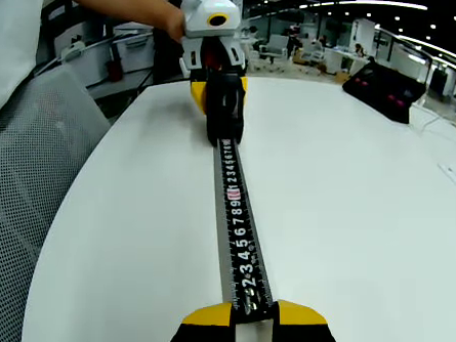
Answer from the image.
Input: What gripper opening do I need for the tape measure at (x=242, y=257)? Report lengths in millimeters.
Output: approximately 29 mm
